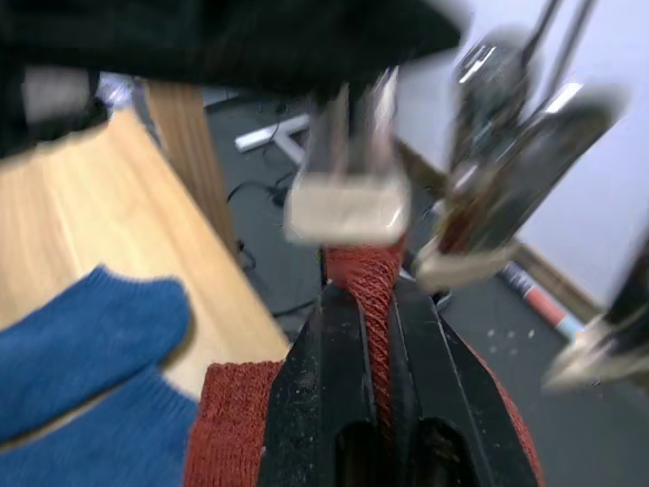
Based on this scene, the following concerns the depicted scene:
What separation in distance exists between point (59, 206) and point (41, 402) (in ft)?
0.672

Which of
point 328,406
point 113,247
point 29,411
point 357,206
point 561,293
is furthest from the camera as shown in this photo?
point 561,293

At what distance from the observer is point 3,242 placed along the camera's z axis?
36.1 cm

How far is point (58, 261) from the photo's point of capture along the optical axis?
343 millimetres

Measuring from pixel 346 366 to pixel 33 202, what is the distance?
0.435 metres

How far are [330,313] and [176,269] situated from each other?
0.276 m

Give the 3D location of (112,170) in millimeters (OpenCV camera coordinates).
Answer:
(-210, -73, 427)

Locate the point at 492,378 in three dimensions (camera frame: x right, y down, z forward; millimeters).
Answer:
(25, 20, 64)

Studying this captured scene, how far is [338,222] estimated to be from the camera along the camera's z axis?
0.287 ft

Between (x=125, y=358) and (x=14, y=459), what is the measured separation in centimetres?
7.2

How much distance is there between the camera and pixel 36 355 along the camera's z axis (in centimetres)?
26.6

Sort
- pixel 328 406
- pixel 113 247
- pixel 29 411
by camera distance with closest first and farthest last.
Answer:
pixel 328 406, pixel 29 411, pixel 113 247

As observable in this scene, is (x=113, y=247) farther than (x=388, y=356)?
Yes

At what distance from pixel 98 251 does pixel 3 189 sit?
0.155 m

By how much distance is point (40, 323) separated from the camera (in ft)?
0.927

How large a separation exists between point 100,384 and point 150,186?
0.203m

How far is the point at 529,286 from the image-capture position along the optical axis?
40.14 inches

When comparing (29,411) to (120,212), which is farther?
(120,212)

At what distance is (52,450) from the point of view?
0.758ft

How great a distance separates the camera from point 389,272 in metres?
0.085

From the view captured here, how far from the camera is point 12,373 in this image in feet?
0.844

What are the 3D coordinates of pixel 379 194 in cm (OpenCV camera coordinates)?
(1.1, -1.0, 8.8)

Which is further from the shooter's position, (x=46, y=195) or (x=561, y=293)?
(x=561, y=293)
